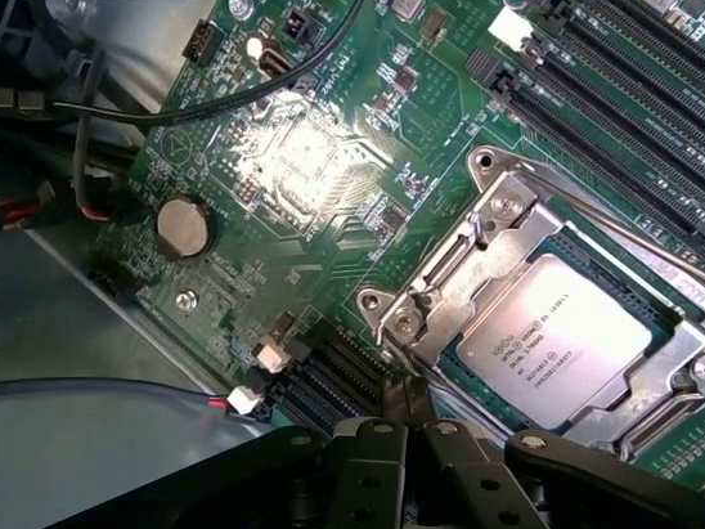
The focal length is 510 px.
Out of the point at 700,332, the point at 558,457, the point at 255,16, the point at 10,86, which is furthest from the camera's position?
the point at 10,86

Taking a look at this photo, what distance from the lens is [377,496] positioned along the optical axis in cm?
8.2

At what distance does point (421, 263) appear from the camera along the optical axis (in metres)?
0.157

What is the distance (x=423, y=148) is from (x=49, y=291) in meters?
0.137

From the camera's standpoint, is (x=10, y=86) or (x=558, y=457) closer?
(x=558, y=457)

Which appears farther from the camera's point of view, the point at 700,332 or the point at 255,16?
the point at 255,16

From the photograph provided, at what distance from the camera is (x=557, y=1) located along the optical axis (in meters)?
0.118

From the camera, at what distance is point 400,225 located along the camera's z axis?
157 mm

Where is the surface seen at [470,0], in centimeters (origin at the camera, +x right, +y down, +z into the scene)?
(3.2, -7.2, 13.6)

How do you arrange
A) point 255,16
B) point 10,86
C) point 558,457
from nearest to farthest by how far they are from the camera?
1. point 558,457
2. point 255,16
3. point 10,86

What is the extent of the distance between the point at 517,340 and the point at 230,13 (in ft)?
0.434

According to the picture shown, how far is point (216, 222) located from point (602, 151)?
0.123 metres

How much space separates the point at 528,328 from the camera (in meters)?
0.143

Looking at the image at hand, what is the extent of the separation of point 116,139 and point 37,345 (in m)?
0.084

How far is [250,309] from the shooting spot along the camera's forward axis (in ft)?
0.592

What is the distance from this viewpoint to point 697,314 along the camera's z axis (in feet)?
0.444

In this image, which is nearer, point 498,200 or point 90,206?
point 498,200

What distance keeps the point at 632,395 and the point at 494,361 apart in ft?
0.126

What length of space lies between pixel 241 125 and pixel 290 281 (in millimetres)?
54

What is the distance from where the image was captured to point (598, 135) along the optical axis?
0.431ft

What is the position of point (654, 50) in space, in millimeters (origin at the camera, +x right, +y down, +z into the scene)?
(75, -53, 123)

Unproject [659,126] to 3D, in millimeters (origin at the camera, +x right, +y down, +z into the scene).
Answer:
(79, -35, 127)

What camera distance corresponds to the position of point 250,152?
166mm
